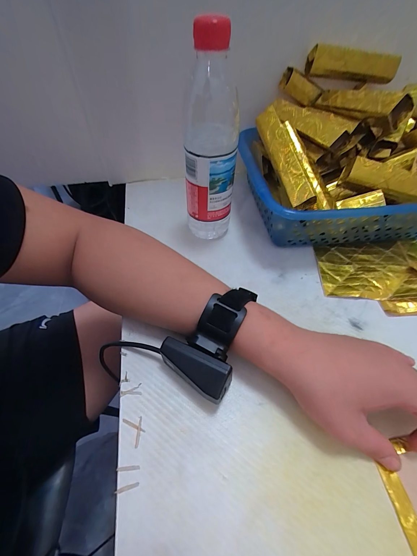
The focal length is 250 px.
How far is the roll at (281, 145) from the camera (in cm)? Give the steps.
Edges: (262, 112), (304, 202)
Physical size ≈ 11.9 cm
Size in pixels = √((304 - 262)² + (202 - 112)²) = 99 px
Depth = focal length × physical size / size in pixels = 250 × 11.9 / 99 = 30.1 cm
